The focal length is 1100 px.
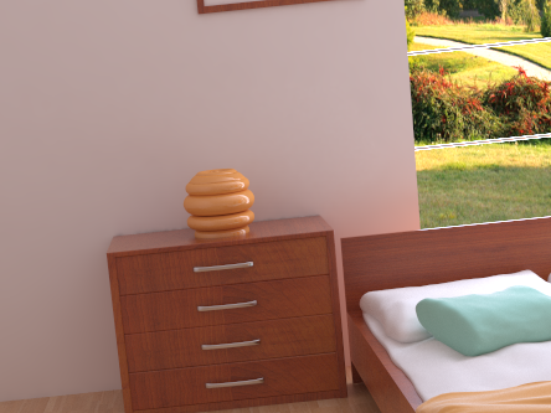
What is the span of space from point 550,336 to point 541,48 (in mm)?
3385

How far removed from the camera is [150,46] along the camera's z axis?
4.21 meters

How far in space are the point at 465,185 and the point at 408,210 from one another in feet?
7.32

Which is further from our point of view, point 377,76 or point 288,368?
point 377,76

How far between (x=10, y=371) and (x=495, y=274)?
192 cm

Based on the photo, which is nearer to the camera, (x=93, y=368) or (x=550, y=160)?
(x=93, y=368)

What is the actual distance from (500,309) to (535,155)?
329 centimetres

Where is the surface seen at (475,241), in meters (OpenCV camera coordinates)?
(0.74, 0.13, 4.15)

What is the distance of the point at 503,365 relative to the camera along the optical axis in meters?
3.18

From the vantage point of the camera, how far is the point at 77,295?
4302 millimetres

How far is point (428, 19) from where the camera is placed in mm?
6384

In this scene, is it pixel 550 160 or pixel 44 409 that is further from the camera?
pixel 550 160

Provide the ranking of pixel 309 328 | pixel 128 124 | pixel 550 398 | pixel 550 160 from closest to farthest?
pixel 550 398 → pixel 309 328 → pixel 128 124 → pixel 550 160

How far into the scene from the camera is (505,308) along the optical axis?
340 cm

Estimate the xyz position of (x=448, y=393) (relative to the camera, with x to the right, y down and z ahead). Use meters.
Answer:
(0.45, 0.49, 2.90)

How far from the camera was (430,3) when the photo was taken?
6.37 meters

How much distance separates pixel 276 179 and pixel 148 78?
24.8 inches

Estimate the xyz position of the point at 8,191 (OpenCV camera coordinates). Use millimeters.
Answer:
(-1041, -58, 4232)

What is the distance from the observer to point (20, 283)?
4.28 metres

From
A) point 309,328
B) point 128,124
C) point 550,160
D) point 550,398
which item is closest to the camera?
point 550,398

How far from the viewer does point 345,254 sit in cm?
412

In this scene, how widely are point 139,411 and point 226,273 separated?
0.60 metres

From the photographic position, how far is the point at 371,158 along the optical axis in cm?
433
